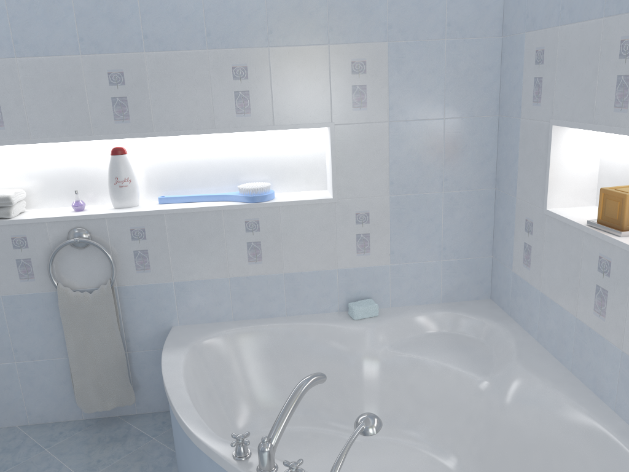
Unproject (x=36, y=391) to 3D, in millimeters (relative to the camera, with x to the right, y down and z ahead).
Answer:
(-1312, 732, 2572)

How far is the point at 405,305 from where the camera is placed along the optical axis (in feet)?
8.70

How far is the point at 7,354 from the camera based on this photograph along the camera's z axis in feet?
8.23

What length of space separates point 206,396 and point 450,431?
3.37 feet

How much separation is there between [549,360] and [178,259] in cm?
161

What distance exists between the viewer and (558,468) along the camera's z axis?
181cm

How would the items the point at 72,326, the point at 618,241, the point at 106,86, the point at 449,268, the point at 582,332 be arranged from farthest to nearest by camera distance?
the point at 449,268
the point at 72,326
the point at 106,86
the point at 582,332
the point at 618,241

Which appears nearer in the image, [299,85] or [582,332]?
[582,332]

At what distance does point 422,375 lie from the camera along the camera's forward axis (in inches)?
91.8

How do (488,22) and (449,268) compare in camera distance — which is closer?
(488,22)

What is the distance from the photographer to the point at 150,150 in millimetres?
2516

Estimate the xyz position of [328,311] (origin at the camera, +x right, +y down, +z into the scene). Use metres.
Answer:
(0.07, 0.36, 2.62)

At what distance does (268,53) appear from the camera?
228 cm

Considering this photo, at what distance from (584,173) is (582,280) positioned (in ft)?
1.43

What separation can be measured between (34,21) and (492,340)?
2.31 meters

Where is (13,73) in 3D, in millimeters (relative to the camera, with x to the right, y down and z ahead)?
(-1212, -655, 2196)

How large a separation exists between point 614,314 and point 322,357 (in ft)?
3.99

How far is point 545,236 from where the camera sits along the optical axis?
212 centimetres

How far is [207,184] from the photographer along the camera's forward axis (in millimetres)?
2585

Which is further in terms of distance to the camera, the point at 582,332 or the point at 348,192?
the point at 348,192

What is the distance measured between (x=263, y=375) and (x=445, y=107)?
1.46 metres

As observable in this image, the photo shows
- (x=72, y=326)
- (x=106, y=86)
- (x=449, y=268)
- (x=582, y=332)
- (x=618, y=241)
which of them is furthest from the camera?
(x=449, y=268)

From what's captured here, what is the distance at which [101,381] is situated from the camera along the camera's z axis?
251 centimetres
